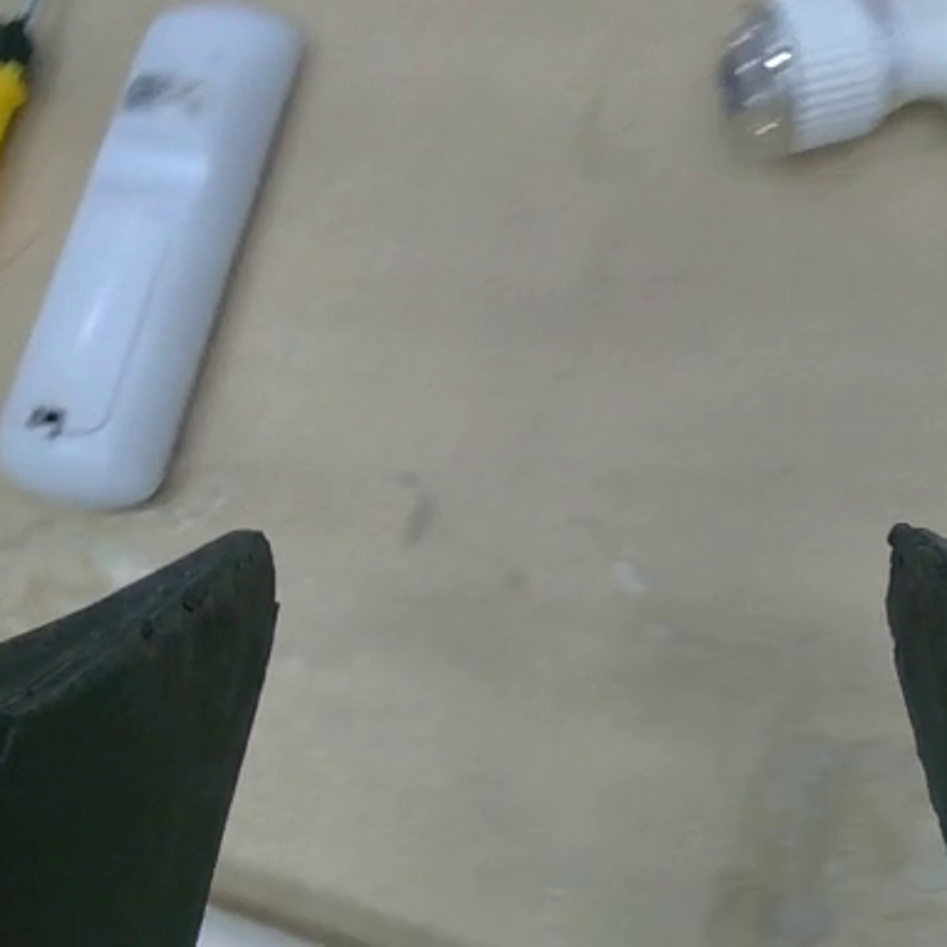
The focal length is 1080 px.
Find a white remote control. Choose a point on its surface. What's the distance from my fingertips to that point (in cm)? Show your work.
Where the fingertips would meet: pixel (578, 557), depth ≈ 14.8 cm
White remote control: pixel (122, 328), depth ≈ 26.8 cm
Forward = object depth - fingertip depth = 26.8 - 14.8 = 12.0 cm
Right of the fingertips ≈ -11.5 cm
Down from the fingertips ≈ -3.6 cm
Distance = √(forward² + right² + down²) = √(12.0² + (-11.5)² + (-3.6)²) = 17.0 cm
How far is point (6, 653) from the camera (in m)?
0.095
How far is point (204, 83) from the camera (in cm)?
28.8
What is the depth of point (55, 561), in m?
0.275
